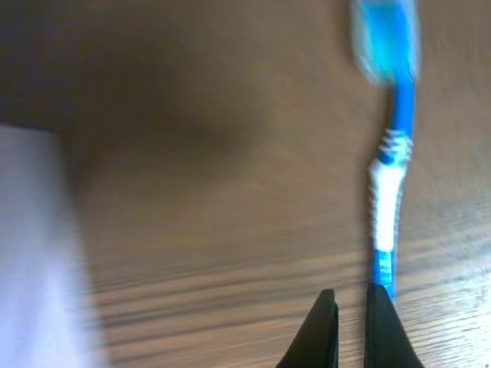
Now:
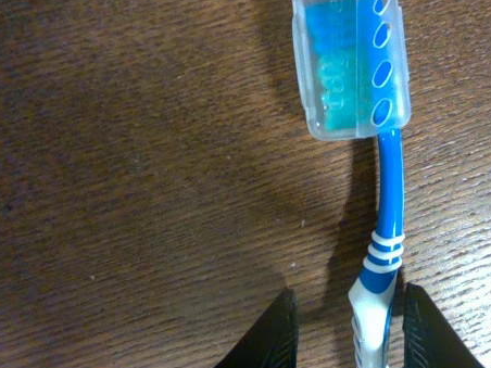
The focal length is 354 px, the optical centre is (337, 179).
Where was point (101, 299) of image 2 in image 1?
[215, 162]
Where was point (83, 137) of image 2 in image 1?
[219, 60]
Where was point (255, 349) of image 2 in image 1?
on the gripper
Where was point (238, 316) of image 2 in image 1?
[297, 183]
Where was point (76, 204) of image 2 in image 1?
[209, 101]
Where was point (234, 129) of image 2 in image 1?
[308, 63]
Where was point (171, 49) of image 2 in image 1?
[276, 13]
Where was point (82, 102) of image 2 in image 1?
[222, 40]
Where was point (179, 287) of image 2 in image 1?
[263, 159]
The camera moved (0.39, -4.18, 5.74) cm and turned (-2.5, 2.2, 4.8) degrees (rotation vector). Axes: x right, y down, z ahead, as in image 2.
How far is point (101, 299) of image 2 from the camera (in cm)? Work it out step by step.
In image 1: (215, 162)
Lens distortion: small
Corrected for the turn = (215, 162) rotated by (2.5, -2.2, -4.8) degrees = (198, 157)
Shift in y = 157 - 299 = -142 px
Pixels from centre = 157 - 179 = -22 px
Depth = (focal length * move down - pixels from centre * move ahead) / shift = (354 * (-4.18) - (-22) * 5.74) / (-142) = (-1479.72 - (-126.28)) / (-142) = -1353.44 / (-142) = 9.5 cm
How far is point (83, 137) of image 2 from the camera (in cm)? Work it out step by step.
In image 1: (219, 60)
Lens distortion: small
Corrected for the turn = (219, 60) rotated by (2.5, -2.2, -4.8) degrees = (191, 52)
Shift in x = 191 - 83 = 108 px
Pixels from centre = 191 - 337 = -146 px
Depth = (focal length * move right - pixels from centre * move ahead) / shift = (354 * 0.39 - (-146) * 5.74) / 108 = (138.06 - (-838.04)) / 108 = 976.1 / 108 = 9.0 cm
